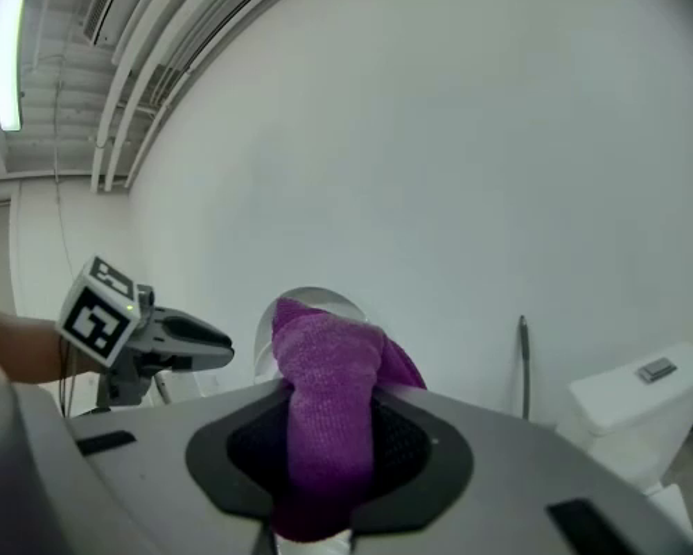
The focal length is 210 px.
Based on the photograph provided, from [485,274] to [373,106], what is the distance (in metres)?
0.604

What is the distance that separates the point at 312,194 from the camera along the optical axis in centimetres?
69.8

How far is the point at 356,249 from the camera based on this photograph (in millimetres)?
670

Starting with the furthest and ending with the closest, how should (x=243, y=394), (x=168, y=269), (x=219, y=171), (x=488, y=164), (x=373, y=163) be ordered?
(x=168, y=269) → (x=219, y=171) → (x=373, y=163) → (x=488, y=164) → (x=243, y=394)

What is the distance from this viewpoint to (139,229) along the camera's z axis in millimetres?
1588

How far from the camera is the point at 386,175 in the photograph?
23.00 inches

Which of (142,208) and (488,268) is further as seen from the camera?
(142,208)

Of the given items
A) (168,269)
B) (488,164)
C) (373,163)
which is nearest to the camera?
(488,164)

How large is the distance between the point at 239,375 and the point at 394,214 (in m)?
1.285

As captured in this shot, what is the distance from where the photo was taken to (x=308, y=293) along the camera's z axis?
434 mm

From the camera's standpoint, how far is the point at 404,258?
2.006ft

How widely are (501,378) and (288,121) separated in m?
1.161

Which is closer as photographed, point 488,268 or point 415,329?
point 488,268

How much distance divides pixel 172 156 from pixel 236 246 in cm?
106.8

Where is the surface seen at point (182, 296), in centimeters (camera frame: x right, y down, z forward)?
(-120.2, 14.2, 127.8)

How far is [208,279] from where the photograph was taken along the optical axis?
108.3 centimetres

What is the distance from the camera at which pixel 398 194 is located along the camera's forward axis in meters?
0.582

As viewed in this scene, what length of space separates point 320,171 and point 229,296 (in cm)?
79.9

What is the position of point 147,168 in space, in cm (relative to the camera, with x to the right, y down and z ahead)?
(-187.9, -104.7, 136.1)

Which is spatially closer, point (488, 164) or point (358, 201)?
point (488, 164)

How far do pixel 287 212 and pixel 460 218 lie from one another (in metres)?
0.589

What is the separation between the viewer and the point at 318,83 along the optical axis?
1.972ft

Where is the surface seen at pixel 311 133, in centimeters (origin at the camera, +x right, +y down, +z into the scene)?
(-12.0, -51.4, 65.4)
